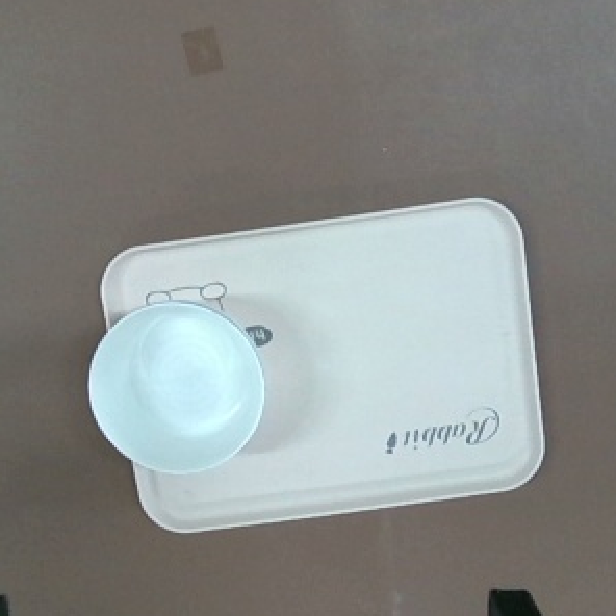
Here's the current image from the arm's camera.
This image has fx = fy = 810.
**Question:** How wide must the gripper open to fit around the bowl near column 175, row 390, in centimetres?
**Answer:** Roughly 12.2 centimetres.

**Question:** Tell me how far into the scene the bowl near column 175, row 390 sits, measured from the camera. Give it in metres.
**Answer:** Roughly 0.586 metres.

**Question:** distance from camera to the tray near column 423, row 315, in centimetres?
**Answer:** Roughly 59.1 centimetres.

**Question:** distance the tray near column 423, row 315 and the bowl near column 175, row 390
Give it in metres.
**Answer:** Roughly 0.188 metres.

